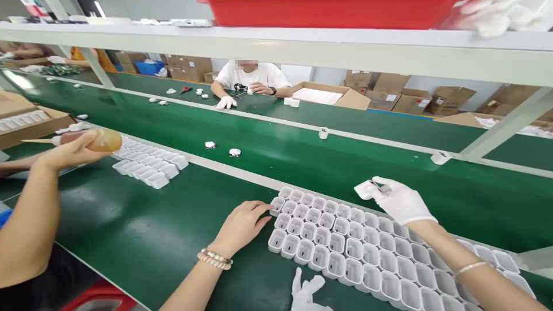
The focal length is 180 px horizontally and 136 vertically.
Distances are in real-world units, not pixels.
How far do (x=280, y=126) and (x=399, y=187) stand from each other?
570 mm

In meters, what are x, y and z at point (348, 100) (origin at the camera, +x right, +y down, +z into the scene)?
(0.502, -0.515, 1.302)

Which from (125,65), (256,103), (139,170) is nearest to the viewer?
(139,170)

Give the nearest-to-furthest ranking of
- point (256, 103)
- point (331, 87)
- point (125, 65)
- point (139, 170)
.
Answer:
point (139, 170)
point (256, 103)
point (331, 87)
point (125, 65)

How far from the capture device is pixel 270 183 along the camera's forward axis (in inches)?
20.75

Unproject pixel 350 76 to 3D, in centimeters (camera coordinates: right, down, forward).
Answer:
(105.4, -151.0, 263.6)

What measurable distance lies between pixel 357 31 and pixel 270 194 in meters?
0.465

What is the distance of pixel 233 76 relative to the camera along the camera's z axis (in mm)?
1206

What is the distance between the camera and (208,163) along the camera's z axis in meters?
0.597

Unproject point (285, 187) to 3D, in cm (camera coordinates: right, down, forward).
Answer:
(2.1, 11.0, 48.5)

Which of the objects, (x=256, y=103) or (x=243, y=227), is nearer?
(x=243, y=227)

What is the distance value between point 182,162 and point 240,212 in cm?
32.5

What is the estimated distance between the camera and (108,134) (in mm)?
400

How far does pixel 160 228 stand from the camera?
1.709 ft

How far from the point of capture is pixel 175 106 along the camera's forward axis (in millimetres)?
1043

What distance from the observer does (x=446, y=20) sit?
23.9 cm

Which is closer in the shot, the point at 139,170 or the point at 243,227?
the point at 243,227

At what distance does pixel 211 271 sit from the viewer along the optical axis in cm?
29.8

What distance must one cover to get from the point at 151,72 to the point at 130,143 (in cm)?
588.8

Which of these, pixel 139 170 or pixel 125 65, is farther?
pixel 125 65

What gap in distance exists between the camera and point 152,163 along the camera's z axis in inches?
21.52

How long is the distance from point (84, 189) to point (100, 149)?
0.998 ft

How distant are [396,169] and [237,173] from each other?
0.564m
